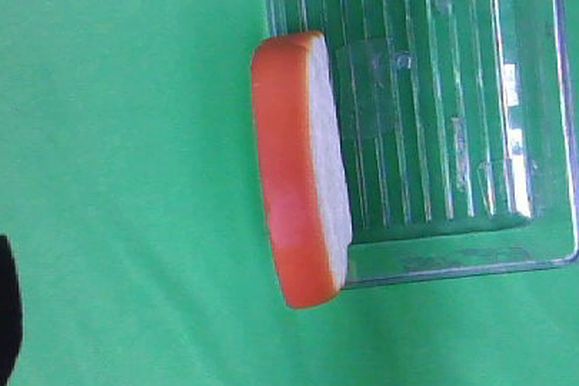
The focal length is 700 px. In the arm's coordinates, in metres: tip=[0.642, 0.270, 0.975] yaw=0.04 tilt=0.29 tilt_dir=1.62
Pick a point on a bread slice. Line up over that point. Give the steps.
Bread slice: pixel (303, 189)
Going straight down, the gripper lands at: (297, 165)
Error right in the picture: about 0.002 m
Error up in the picture: about -0.008 m
Picture right, in the arm's axes = (cos(yaw), sin(yaw)) = (cos(0.04), sin(0.04)) = (0.999, 0.040)
Picture up, in the arm's axes = (-sin(yaw), cos(yaw)) = (-0.040, 0.999)
Move = error right * picture right + error up * picture up = 0.002 * (0.999, 0.040) + (-0.008) * (-0.040, 0.999) = (0.002, -0.008) m
Goal = tip + move = (0.642, 0.270) + (0.002, -0.008) = (0.644, 0.262) m
Length of the move = sqrt(0.002^2 + (-0.008)^2) = 0.008 m
Lined up before the move (within 0.02 m)? 0.008 < 0.02, so yes
